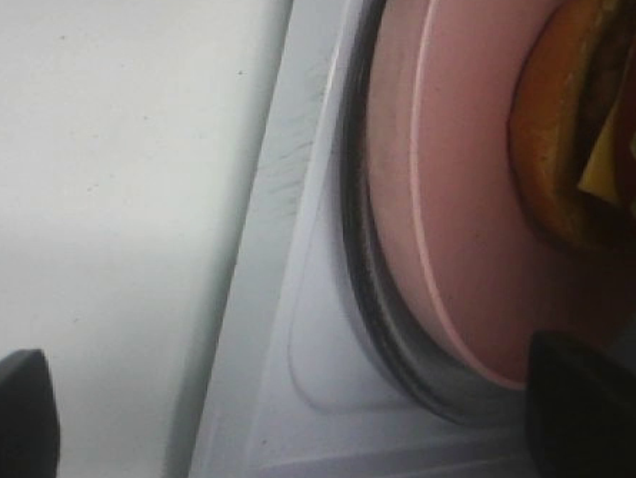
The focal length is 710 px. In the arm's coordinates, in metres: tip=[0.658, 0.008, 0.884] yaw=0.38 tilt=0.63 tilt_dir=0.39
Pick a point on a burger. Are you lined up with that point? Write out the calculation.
Burger: at (622, 126)
Spot straight below the gripper: (19, 183)
Error right in the image ≈ 0.165 m
Error up in the image ≈ 0.014 m
Image right, in the arm's axes = (cos(yaw), sin(yaw)) = (cos(0.38), sin(0.38)) = (0.929, 0.371)
Image up, in the arm's axes = (-sin(yaw), cos(yaw)) = (-0.371, 0.929)
Move = error right * image right + error up * image up = 0.165 * (0.929, 0.371) + 0.014 * (-0.371, 0.929) = (0.148, 0.074) m
Target = tip + move = (0.658, 0.008) + (0.148, 0.074) = (0.806, 0.082) m
Distance to move = sqrt(0.148^2 + 0.074^2) = 0.165 m
Lined up (within 0.02 m)? 0.165 >= 0.02, so no
